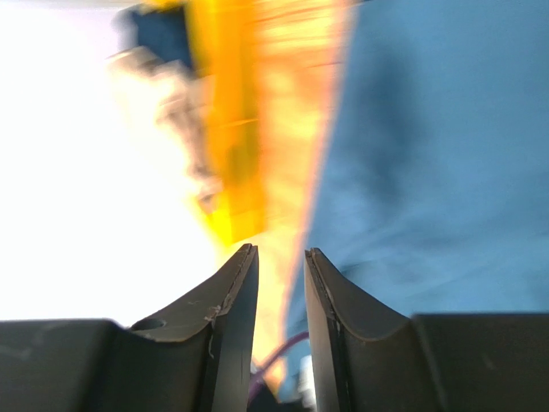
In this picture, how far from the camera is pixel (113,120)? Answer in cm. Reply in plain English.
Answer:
The distance from the camera to pixel (113,120) is 70.3 centimetres.
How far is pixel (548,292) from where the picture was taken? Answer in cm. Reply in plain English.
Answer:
The estimated depth of pixel (548,292) from the camera is 19.1 centimetres.
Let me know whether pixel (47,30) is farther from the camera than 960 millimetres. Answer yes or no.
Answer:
no
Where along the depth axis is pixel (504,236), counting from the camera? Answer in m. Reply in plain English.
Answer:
Pixel (504,236) appears at a camera distance of 0.206 metres.
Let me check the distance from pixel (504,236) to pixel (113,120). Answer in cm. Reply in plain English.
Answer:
The segment joining pixel (504,236) and pixel (113,120) has a length of 68.5 centimetres.
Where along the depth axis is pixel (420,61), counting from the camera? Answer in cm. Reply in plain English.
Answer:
The distance between the lens and pixel (420,61) is 22.7 centimetres.
